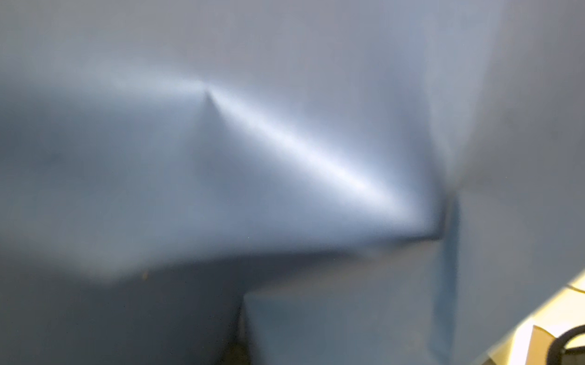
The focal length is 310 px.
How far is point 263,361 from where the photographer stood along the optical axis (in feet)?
0.26

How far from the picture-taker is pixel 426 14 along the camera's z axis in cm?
8.2

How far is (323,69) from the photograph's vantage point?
73mm

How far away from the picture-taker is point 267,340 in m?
0.08

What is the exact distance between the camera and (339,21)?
74 mm

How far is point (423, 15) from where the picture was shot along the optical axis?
81 millimetres
